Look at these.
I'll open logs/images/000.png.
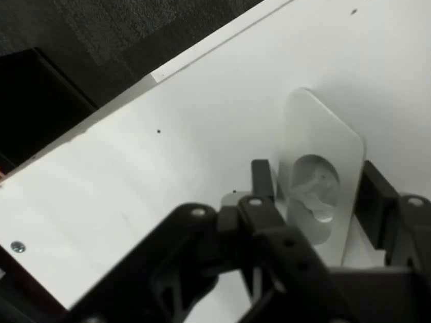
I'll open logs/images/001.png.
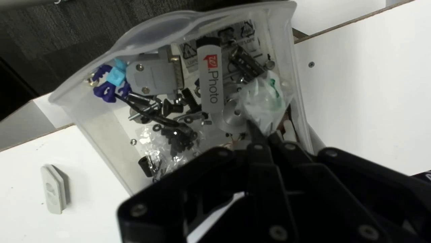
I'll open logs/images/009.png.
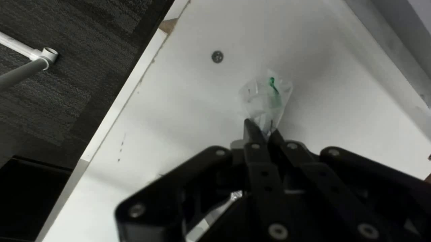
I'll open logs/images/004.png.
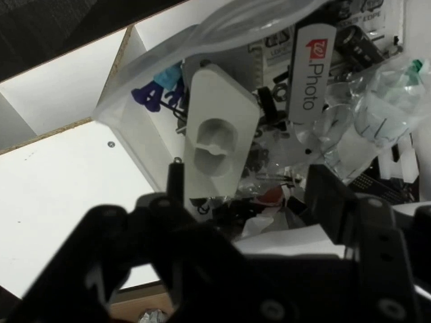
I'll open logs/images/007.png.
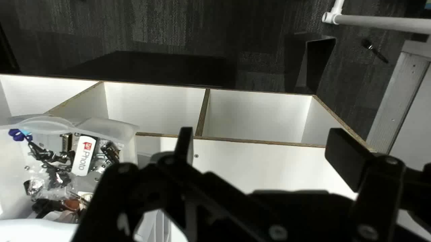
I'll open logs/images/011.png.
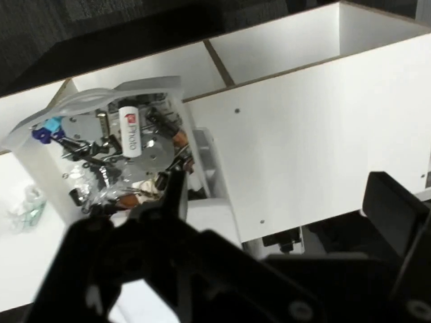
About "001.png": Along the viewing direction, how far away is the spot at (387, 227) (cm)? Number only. 7.7
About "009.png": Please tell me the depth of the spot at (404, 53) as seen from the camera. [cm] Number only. 17.5
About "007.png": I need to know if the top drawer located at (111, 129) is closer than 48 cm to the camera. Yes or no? yes
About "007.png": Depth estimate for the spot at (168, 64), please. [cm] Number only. 96.7
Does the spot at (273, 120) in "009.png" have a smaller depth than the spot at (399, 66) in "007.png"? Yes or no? yes
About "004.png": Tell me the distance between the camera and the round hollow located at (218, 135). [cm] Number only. 18.5
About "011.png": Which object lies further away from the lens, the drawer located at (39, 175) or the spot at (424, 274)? drawer located at (39, 175)
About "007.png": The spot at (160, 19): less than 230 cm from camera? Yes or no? yes
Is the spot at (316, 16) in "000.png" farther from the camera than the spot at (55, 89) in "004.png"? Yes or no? no
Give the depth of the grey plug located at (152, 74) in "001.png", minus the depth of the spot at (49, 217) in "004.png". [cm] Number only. -22.8
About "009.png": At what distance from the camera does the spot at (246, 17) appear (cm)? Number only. 15.7
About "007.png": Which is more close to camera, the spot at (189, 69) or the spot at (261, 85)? spot at (189, 69)
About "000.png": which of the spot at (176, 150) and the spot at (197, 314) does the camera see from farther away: spot at (197, 314)
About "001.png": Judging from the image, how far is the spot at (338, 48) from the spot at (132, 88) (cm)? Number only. 25.8
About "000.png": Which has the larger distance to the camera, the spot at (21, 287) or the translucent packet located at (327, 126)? spot at (21, 287)
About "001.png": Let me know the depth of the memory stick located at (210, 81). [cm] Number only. 17.4
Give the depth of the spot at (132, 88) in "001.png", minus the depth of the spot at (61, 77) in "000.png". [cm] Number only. -78.2
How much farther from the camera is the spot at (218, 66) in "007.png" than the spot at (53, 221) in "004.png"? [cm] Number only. 67.3
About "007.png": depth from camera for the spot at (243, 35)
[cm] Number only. 107.7
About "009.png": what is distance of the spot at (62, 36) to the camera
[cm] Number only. 77.6
